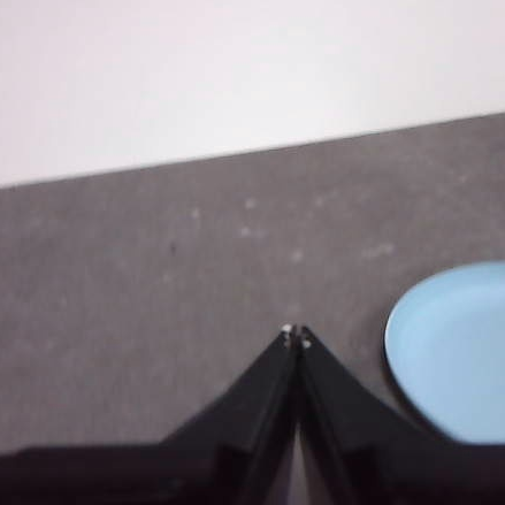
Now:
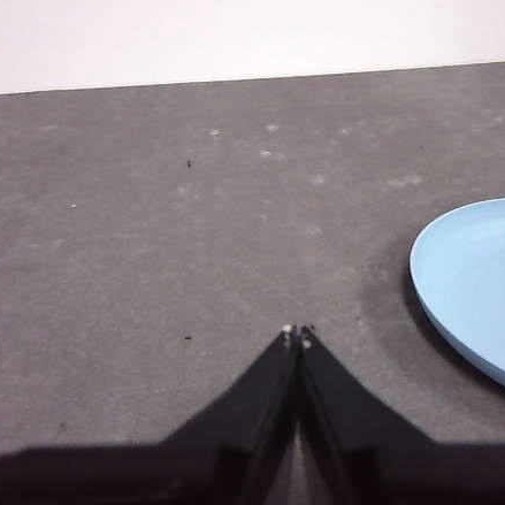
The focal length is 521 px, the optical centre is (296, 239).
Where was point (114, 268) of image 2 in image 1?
[106, 366]
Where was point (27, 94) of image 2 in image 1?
[13, 188]
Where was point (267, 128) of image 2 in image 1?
[246, 205]
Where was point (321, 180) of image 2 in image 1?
[299, 255]
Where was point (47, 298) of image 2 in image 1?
[43, 403]
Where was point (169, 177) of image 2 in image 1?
[155, 265]
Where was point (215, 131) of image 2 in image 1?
[196, 212]
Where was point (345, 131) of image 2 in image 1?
[320, 202]
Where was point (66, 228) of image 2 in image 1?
[57, 327]
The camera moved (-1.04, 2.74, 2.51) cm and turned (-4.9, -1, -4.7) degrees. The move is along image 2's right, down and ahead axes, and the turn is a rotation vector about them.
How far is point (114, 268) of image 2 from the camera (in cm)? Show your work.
In image 1: (106, 366)
Lens distortion: small
Corrected for the turn = (106, 366) rotated by (4.9, 1, 4.7) degrees = (111, 304)
Parallax in y = 304 − 268 = 36 px
Pixels from centre = 304 − 239 = 65 px
Depth = (focal length × move down − pixels from centre × move ahead) / parallax = (521 × 2.74 − 65 × 2.51) / 36 = (1427.54 − 163.15) / 36 = 1264.39 / 36 = 35.1 cm
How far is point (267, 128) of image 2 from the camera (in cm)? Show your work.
In image 1: (246, 205)
Lens distortion: small
Corrected for the turn = (246, 205) rotated by (4.9, 1, 4.7) degrees = (260, 156)
Parallax in y = 156 − 128 = 28 px
Pixels from centre = 156 − 239 = -83 px
Depth = (focal length × move down − pixels from centre × move ahead) / parallax = (521 × 2.74 − (-83) × 2.51) / 28 = (1427.54 − (-208.33)) / 28 = 1635.87 / 28 = 58.4 cm
